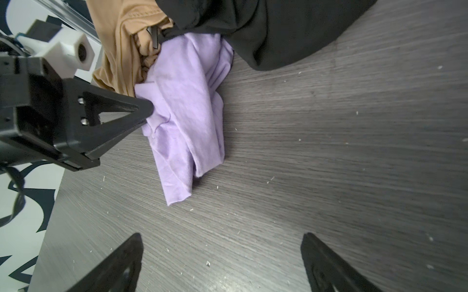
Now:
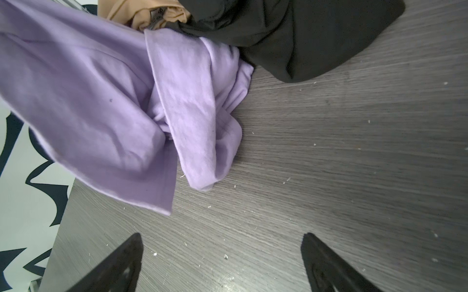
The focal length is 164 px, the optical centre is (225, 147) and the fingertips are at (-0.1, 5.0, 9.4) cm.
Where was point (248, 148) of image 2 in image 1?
[231, 145]
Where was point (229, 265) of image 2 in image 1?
[211, 273]
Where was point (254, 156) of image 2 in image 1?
[237, 154]
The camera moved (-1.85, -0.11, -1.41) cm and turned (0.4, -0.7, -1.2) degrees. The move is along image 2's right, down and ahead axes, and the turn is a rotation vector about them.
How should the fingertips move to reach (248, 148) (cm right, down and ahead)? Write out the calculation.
Same point in image 1: (231, 145)
Lens distortion: small
Without the rotation = (231, 145) rotated by (-0.4, 0.7, 1.2) degrees = (233, 146)
Shift in x = 233 - 248 = -15 px
Pixels from centre = 233 - 225 = 8 px
Depth = (focal length · move right - pixels from centre · move ahead) / shift = (164 · (-1.85) - 8 · (-1.41)) / (-15) = (-303.4 - (-11.28)) / (-15) = -292.12 / (-15) = 19.5 cm
Right of the camera = (x - centre x) · depth / focal length = (248 - 225) · 19.5 / 164 = 2.7 cm
Down from the camera = (y - centre y) · depth / focal length = (148 - 147) · 19.5 / 164 = 0.1 cm
From the fingertips = (right, down, depth) - fingertips = (2.7, 0.1, 19.5) - (-0.1, 5.0, 9.4) = (2.8, -4.9, 10.1) cm
Is that point where the fingertips would close? no
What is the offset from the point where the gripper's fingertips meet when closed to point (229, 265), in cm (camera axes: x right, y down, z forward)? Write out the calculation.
Same point in image 1: (211, 273)
Lens distortion: small
Without the rotation = (211, 273) rotated by (-0.4, 0.7, 1.2) degrees = (210, 274)
Shift in x = 210 - 229 = -19 px
Pixels from centre = 210 - 225 = -15 px
Depth = (focal length · move right - pixels from centre · move ahead) / shift = (164 · (-1.85) - (-15) · (-1.41)) / (-19) = (-303.4 - 21.15) / (-19) = -324.55 / (-19) = 17.1 cm
Right of the camera ≈ 0.4 cm
Down from the camera ≈ 11.6 cm
From the fingertips = (right, down, depth) - fingertips = (0.4, 11.6, 17.1) - (-0.1, 5.0, 9.4) = (0.5, 6.6, 7.7) cm
Is that point where the fingertips would close? no
